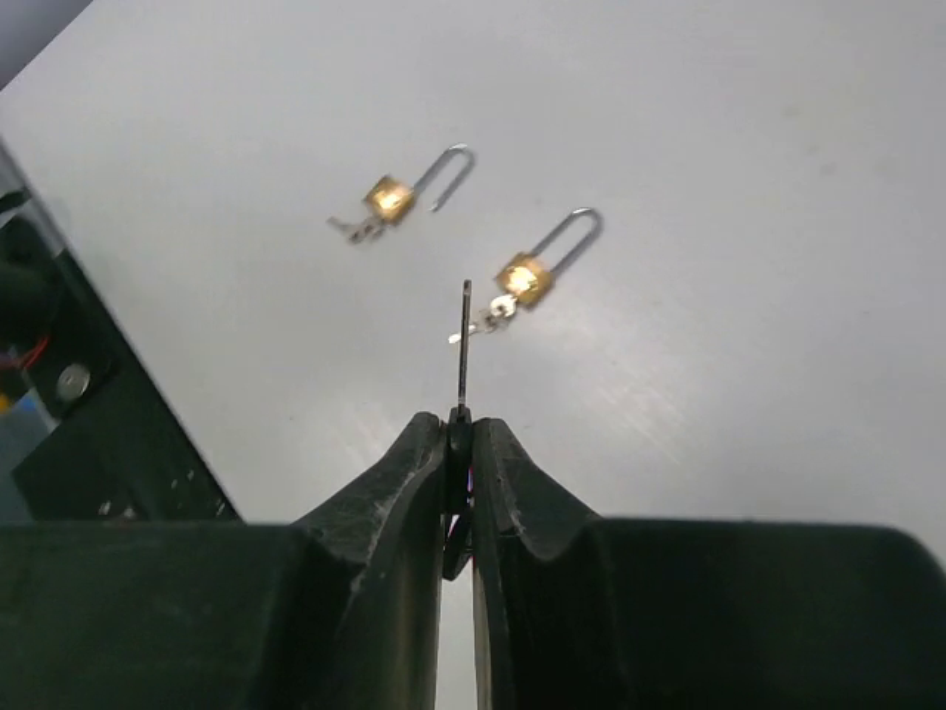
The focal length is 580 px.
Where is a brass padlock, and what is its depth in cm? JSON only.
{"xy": [523, 277], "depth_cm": 38.1}
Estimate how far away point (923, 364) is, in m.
0.321
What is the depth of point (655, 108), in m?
0.396
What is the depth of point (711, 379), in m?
0.347
